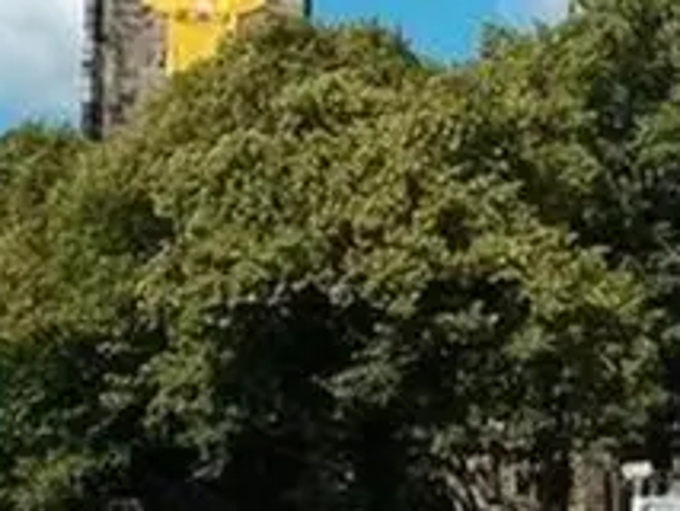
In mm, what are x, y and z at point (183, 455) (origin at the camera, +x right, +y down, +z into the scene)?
(-3570, 4556, 57900)

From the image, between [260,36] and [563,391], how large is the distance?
10.8 meters

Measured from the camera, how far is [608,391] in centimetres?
4804

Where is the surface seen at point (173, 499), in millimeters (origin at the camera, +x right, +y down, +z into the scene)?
(-3855, 5675, 58893)

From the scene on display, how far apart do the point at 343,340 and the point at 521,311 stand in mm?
3674

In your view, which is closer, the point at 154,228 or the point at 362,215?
the point at 362,215

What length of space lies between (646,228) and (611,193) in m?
1.65

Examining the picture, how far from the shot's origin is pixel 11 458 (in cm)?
5817

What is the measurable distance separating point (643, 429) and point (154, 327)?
35.4 feet

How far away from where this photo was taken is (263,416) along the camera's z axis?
1882 inches

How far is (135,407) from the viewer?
56.0 meters

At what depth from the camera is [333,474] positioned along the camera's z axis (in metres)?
50.5

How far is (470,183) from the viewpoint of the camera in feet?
154

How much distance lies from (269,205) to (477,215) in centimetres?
385

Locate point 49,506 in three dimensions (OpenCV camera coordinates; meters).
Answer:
(-6.48, 5.59, 56.44)

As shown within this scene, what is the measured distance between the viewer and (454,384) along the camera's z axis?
1828 inches

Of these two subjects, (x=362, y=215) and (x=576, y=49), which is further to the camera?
(x=576, y=49)

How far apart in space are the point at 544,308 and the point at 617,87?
13.0m

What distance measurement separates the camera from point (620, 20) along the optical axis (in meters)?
55.8

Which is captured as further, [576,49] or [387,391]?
[576,49]

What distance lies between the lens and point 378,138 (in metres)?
47.0
